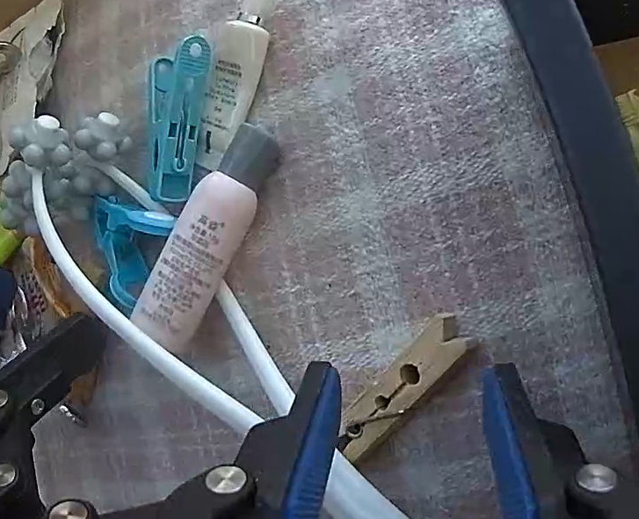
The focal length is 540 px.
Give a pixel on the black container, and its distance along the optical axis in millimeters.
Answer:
[595,143], 80 millimeters

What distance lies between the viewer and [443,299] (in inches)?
5.40

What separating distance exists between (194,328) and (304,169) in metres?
0.06

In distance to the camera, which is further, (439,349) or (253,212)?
(253,212)

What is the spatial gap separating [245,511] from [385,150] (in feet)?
0.34

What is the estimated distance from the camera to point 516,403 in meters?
0.10

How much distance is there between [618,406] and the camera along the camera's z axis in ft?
0.38

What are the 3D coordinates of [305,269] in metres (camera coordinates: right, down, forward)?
(-0.004, 0.003, 0.157)

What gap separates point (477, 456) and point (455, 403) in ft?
0.05

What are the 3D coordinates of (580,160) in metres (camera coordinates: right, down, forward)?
(0.043, -0.016, 0.081)

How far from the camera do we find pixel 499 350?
0.13m

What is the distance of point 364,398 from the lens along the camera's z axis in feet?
0.44

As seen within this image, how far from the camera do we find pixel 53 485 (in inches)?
8.38

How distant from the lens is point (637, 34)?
0.11 meters

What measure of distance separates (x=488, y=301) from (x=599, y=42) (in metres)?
0.07

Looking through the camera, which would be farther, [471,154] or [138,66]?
[138,66]

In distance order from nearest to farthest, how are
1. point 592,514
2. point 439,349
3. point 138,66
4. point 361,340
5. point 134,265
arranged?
point 592,514 → point 439,349 → point 361,340 → point 134,265 → point 138,66

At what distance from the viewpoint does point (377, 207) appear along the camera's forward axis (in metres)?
0.15
